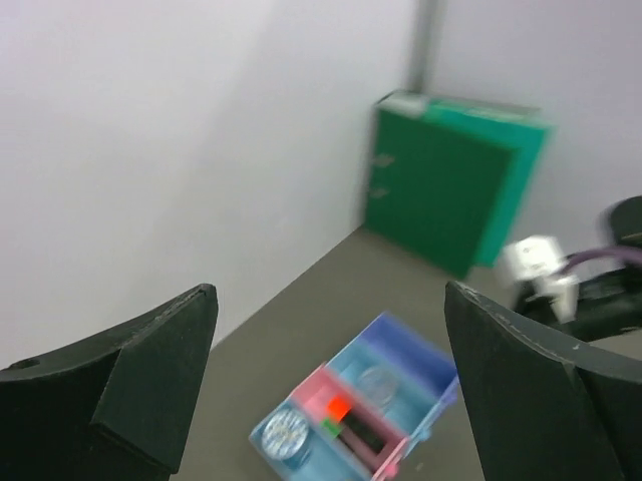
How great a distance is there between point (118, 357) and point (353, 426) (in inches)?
23.05

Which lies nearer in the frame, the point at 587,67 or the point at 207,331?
the point at 207,331

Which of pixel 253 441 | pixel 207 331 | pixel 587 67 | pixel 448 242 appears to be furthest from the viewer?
pixel 448 242

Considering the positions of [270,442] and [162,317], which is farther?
[270,442]

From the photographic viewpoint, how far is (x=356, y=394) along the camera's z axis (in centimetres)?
61.9

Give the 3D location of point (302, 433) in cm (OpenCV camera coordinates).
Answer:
(-3.3, 26.4, 53.4)

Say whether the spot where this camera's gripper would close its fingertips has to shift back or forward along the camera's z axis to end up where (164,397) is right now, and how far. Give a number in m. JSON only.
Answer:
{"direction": "back", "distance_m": 0.045}

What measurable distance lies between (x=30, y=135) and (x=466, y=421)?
2.233 feet

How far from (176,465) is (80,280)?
0.433m

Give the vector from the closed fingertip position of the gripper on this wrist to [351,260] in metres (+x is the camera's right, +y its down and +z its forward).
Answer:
(0.056, 0.023, 0.730)

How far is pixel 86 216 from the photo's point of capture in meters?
0.435

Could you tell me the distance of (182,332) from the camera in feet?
0.384

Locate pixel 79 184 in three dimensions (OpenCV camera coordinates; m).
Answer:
(-0.262, -0.060, 0.412)

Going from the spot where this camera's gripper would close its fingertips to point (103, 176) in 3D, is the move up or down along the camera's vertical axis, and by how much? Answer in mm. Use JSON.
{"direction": "up", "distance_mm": 90}

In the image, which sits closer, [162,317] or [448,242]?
[162,317]

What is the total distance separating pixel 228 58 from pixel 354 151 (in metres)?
0.362

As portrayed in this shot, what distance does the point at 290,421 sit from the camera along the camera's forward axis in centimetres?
54.7

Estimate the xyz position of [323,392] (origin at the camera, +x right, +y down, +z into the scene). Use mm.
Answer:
(-4, 251, 649)

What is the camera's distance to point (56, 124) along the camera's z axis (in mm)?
371

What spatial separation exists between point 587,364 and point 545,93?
824 millimetres

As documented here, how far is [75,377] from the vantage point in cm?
6.9

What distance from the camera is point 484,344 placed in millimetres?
109

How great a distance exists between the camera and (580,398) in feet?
0.218

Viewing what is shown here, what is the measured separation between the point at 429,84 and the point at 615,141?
378mm

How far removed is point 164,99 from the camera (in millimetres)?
438

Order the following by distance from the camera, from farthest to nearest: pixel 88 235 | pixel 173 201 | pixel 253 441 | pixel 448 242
pixel 448 242, pixel 253 441, pixel 173 201, pixel 88 235

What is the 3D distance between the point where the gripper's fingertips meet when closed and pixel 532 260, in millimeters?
262
